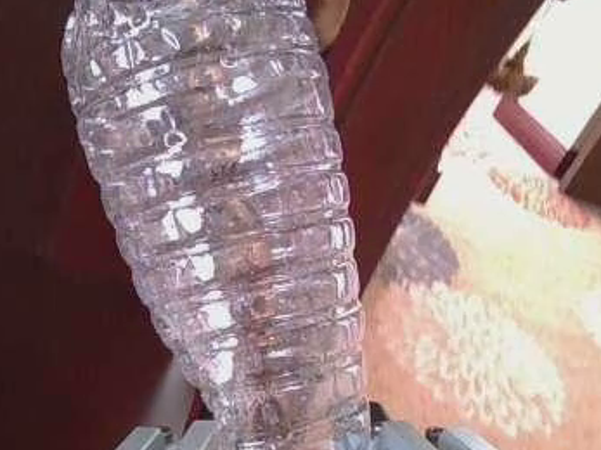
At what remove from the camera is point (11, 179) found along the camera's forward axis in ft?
2.29

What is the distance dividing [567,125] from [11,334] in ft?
5.76

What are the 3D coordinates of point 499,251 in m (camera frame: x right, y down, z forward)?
(0.412, 0.057, 1.431)

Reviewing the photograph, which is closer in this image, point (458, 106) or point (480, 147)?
point (458, 106)

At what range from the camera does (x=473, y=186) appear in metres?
1.70

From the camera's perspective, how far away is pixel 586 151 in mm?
1871

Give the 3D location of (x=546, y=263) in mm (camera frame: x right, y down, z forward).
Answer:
(522, 84, 1469)

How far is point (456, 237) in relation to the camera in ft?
4.61

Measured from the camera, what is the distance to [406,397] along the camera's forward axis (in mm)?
921

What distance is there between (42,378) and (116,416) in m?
0.08

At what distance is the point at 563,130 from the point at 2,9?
5.696 ft

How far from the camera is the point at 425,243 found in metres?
1.33

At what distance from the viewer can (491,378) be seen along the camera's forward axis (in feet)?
3.40

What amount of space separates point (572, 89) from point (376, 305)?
4.168 feet

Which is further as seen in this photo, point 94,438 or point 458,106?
point 94,438

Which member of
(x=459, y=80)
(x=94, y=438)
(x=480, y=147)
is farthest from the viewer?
(x=480, y=147)

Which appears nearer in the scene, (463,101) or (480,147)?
(463,101)

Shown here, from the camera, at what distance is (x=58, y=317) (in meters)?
0.70

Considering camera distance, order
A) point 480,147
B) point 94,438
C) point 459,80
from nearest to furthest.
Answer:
1. point 459,80
2. point 94,438
3. point 480,147

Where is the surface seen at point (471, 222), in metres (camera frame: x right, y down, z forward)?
(0.373, -0.005, 1.506)

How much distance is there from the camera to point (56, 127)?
680 mm

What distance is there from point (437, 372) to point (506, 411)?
0.11m

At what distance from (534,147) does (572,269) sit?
0.67 m
